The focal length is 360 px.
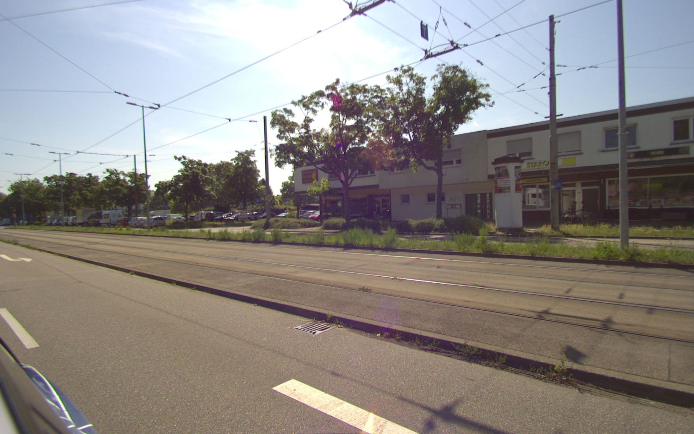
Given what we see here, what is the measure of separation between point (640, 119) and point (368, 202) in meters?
22.3

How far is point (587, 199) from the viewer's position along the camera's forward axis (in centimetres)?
2567

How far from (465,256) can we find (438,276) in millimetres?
3254

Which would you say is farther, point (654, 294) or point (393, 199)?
point (393, 199)

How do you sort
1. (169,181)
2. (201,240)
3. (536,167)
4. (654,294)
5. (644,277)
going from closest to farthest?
1. (654,294)
2. (644,277)
3. (201,240)
4. (536,167)
5. (169,181)

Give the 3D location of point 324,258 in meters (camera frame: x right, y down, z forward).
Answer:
(-0.57, 1.34, 11.74)

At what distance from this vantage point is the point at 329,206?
136ft

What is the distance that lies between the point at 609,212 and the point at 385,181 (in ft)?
55.4

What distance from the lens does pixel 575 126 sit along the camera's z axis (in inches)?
929

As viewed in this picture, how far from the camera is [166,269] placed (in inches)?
402

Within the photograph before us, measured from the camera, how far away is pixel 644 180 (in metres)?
26.6

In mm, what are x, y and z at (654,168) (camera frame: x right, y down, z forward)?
(19550, -2847, 22541)

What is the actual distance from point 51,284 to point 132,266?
266cm

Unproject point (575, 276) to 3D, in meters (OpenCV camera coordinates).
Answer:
(4.73, 1.19, 7.28)

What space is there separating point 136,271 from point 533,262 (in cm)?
1077

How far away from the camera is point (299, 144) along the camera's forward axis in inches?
1028

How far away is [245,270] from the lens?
973 cm

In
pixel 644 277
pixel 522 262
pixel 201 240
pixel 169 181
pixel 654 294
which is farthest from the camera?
pixel 169 181

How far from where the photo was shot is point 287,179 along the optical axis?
67.9m

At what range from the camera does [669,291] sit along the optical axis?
5785mm

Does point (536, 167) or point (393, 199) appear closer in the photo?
point (536, 167)

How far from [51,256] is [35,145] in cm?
910
